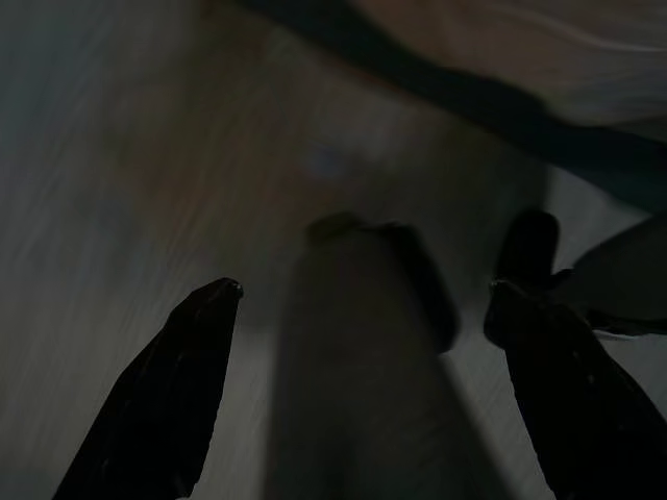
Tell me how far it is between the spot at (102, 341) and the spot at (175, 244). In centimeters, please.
16.6

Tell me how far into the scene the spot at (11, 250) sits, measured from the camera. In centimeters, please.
54.0

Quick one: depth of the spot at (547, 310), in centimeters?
9.1

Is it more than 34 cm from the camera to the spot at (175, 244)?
Yes

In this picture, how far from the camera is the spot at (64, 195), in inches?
21.1

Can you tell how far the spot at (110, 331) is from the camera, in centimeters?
56.0

